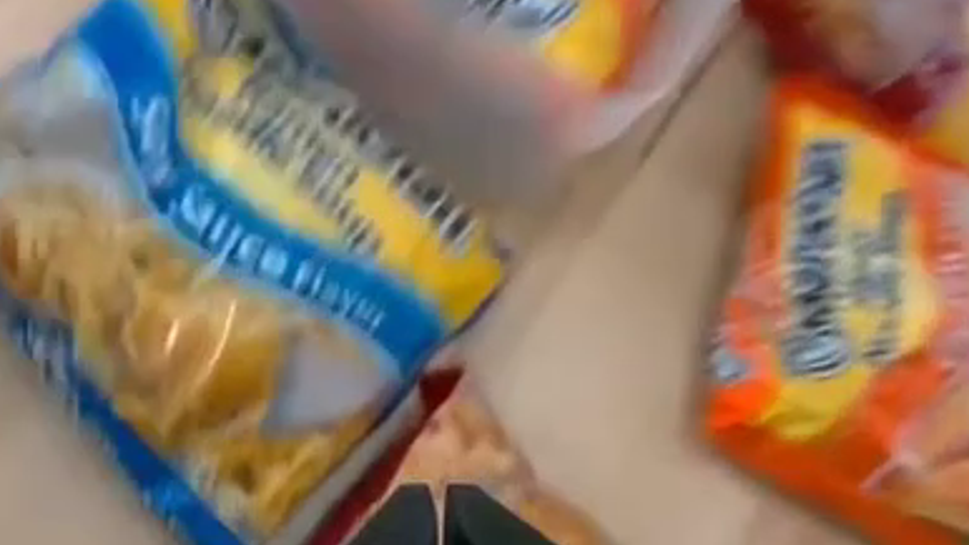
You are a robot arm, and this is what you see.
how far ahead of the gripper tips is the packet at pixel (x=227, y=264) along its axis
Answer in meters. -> ~0.084 m
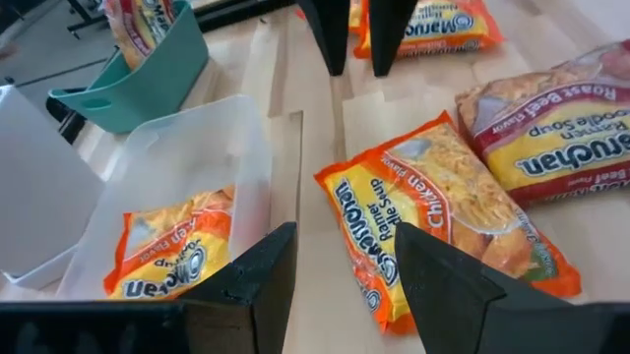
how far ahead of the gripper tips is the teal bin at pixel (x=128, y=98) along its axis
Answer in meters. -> ~0.282 m
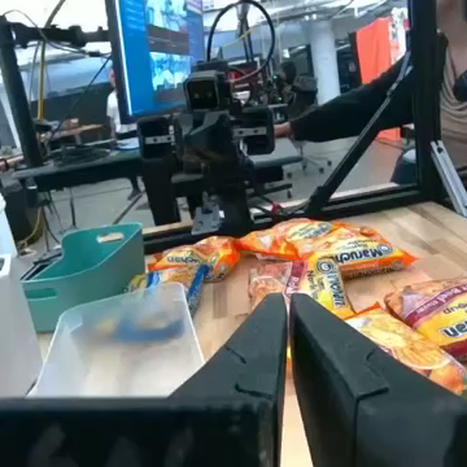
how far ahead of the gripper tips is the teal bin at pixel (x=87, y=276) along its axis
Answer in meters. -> ~0.359 m
